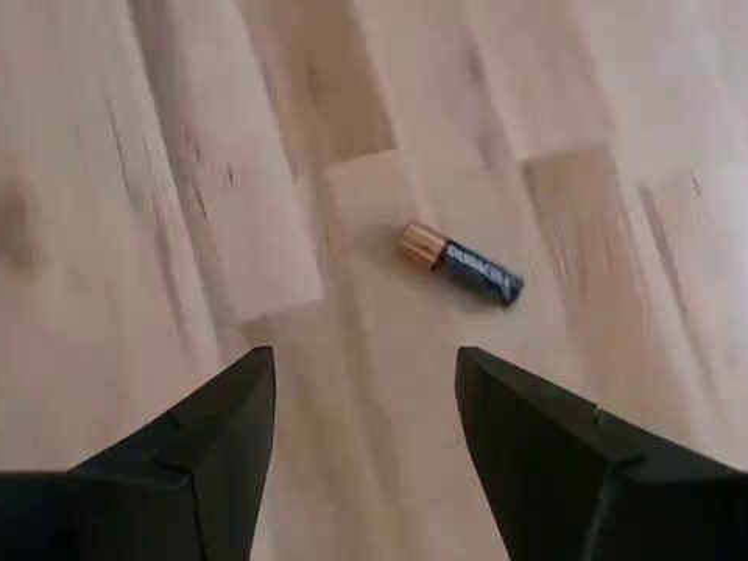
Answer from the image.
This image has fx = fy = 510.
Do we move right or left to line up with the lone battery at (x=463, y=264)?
right
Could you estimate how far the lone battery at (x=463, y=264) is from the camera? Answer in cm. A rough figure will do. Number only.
20
